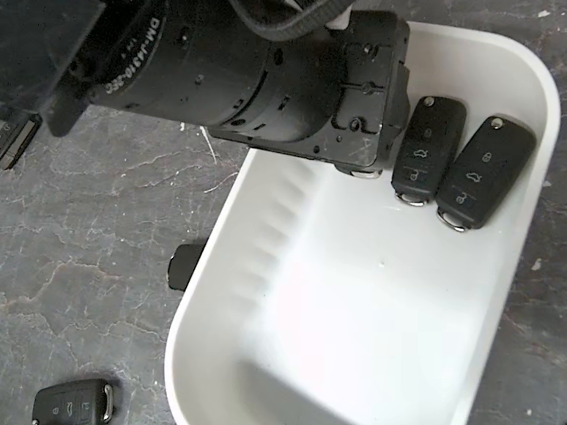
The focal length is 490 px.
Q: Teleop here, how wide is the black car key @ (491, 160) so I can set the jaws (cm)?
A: 3.3 cm.
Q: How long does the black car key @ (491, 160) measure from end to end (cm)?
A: 6.9 cm.
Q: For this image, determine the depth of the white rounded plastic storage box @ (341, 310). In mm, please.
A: 309 mm.
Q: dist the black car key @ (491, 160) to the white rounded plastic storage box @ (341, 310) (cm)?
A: 12.6 cm.
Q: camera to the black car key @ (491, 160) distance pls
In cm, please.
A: 28.6 cm.
